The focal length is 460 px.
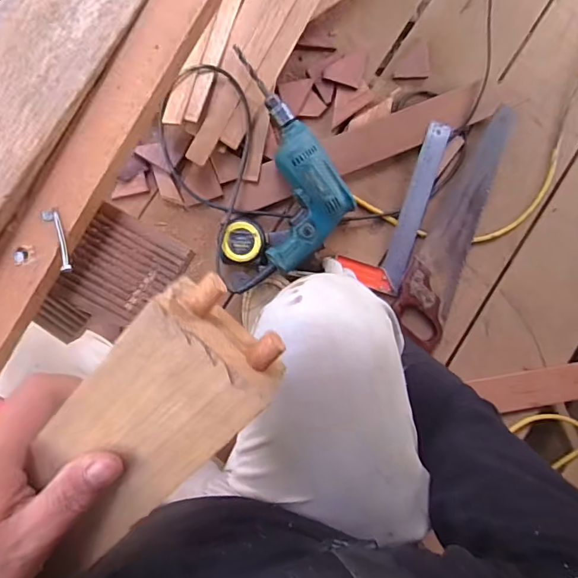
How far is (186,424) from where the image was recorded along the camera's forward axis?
0.717 feet

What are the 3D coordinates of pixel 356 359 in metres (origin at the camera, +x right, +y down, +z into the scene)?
(0.050, 0.051, 0.338)

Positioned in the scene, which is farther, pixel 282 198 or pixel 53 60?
pixel 282 198

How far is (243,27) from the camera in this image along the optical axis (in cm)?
72.2

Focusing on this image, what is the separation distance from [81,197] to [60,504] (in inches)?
6.50

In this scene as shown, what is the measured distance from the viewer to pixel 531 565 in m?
0.258

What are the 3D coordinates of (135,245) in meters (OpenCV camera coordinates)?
(-0.099, -0.028, 0.297)

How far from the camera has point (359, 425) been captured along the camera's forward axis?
1.137ft

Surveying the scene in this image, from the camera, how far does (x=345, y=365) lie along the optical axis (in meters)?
0.336

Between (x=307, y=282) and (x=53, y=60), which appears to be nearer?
(x=53, y=60)

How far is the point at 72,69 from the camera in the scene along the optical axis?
0.261m

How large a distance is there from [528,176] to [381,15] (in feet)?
1.254

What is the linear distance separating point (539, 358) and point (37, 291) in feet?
2.791

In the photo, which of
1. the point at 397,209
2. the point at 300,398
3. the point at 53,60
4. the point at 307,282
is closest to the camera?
the point at 53,60

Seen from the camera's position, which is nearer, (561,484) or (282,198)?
(561,484)

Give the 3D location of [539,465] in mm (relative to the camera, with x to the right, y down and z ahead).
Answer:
(200, 141, 369)

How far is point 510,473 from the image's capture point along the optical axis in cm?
35.4

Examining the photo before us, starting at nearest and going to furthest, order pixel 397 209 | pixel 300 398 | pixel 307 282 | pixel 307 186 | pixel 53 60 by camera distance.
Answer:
pixel 53 60 → pixel 300 398 → pixel 307 282 → pixel 307 186 → pixel 397 209

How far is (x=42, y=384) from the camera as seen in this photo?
253 mm

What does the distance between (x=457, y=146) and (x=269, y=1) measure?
1.291ft

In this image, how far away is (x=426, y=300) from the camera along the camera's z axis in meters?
0.802

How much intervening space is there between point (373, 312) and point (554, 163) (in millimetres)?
682

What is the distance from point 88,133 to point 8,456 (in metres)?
0.181
